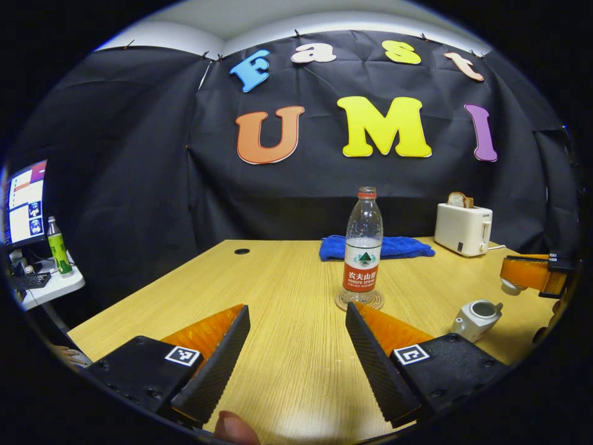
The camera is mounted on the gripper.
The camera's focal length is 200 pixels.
Which of the point at column 335, row 211 or the point at column 359, row 372 is the shorter distance from the camera? Answer: point at column 359, row 372
How far off is the point at column 289, row 204 from whoever took this picture, in centimetres? Roughly is fine. Just the number. Answer: 70
Report the depth value at the point at column 272, row 372. (Unit: centimetres) Roughly is fine. Just the number. Answer: 16
